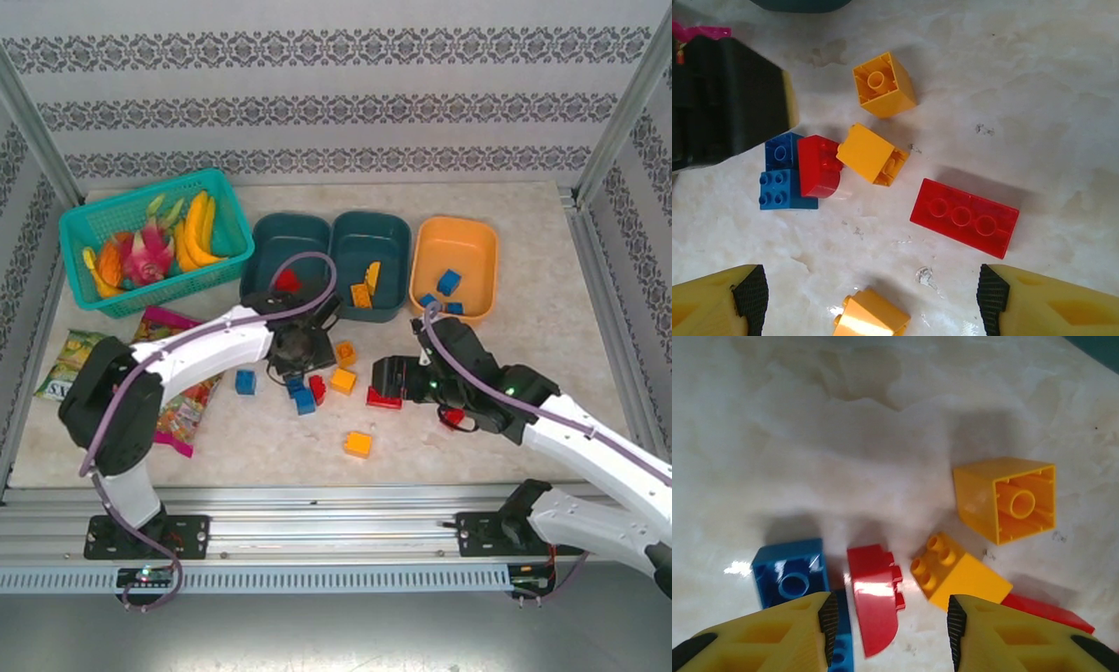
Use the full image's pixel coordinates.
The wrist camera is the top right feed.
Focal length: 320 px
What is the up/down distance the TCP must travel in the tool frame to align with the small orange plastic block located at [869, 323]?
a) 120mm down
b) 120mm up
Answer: a
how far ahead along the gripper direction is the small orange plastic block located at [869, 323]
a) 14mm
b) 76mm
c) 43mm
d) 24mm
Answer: b
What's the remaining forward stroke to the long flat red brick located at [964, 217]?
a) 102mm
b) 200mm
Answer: a
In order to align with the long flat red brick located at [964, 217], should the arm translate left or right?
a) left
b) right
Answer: b
